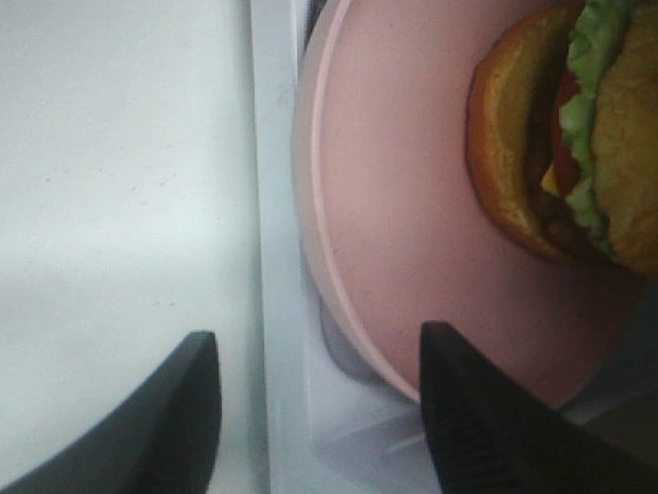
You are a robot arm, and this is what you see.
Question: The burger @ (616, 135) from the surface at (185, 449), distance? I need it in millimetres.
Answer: 156 mm.

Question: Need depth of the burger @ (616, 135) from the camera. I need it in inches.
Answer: 7 in.

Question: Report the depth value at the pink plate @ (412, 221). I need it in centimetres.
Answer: 23 cm.

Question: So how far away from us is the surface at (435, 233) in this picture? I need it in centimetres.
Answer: 23 cm.

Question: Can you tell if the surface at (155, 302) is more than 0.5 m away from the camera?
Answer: No.

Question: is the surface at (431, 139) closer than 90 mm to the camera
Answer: No.

